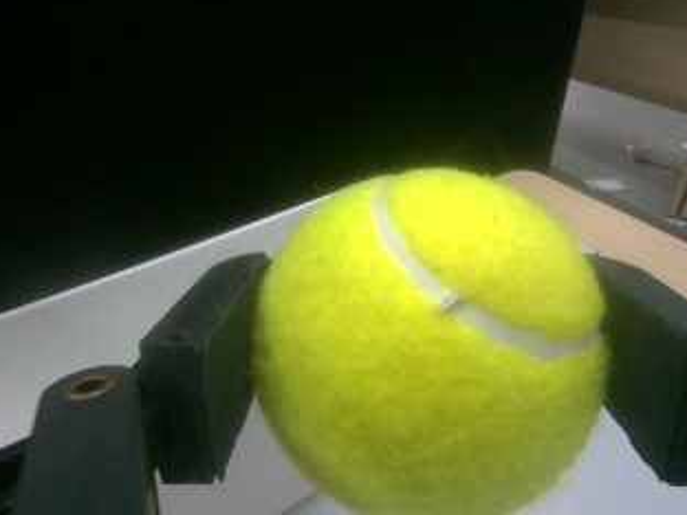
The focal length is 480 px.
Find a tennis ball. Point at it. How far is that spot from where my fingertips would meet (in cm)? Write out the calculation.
Where the fingertips would meet: at (415, 278), depth ≈ 11.2 cm
Tennis ball: at (428, 351), depth ≈ 7.0 cm
Forward = object depth - fingertip depth = 7.0 - 11.2 = -4.2 cm
Right of the fingertips ≈ -0.2 cm
Down from the fingertips ≈ 0.8 cm
Distance = √(forward² + right² + down²) = √((-4.2)² + (-0.2)² + 0.8²) = 4.3 cm
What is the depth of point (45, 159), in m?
0.94
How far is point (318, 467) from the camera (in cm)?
7.8
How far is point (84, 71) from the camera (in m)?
0.90
